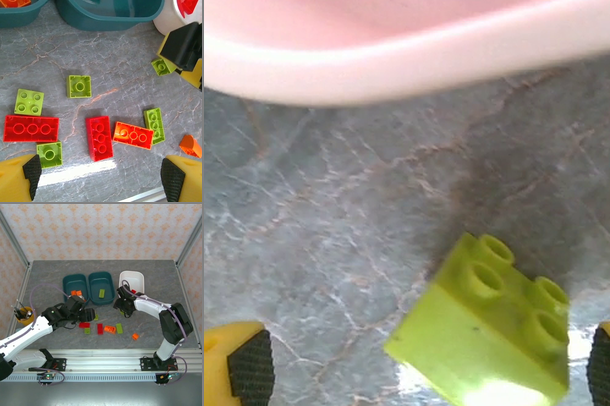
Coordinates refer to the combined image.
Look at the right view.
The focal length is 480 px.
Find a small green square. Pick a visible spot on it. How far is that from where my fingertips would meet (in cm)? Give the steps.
Where the fingertips would meet: at (430, 343), depth ≈ 9.3 cm
Small green square: at (486, 339), depth ≈ 8.9 cm
Forward = object depth - fingertip depth = 8.9 - 9.3 = -0.4 cm
Right of the fingertips ≈ 1.1 cm
Down from the fingertips ≈ -0.2 cm
Distance = sqrt(forward^2 + right^2 + down^2) = sqrt((-0.4)^2 + 1.1^2 + (-0.2)^2) = 1.2 cm
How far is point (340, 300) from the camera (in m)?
0.134
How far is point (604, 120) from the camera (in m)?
0.106
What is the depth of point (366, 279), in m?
0.130
